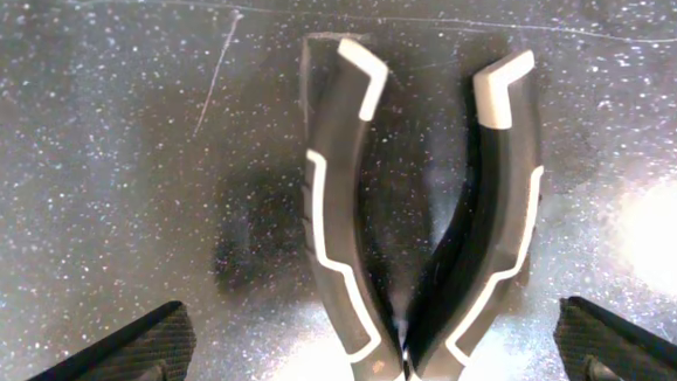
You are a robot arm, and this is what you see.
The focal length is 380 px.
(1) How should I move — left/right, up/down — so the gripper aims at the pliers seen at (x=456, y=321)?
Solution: Right by 2.2 cm, up by 0.3 cm.
